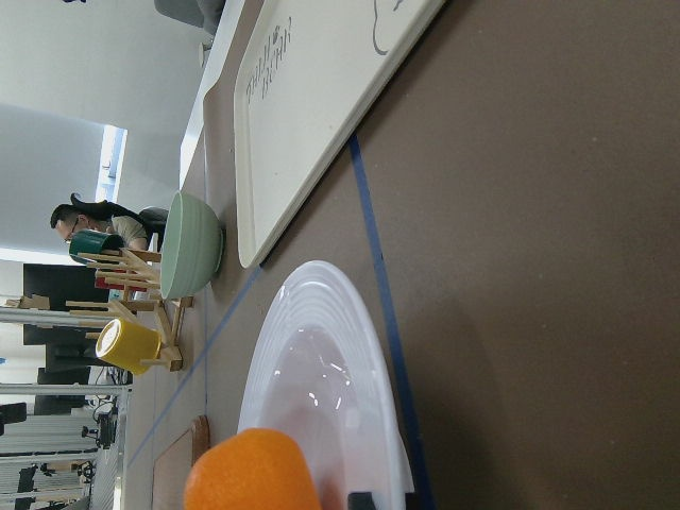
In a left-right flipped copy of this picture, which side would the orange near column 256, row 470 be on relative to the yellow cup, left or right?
Left

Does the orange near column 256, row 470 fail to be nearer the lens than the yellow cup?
No

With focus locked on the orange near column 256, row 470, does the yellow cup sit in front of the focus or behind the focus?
Behind the focus

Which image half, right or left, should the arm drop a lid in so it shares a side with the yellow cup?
Left

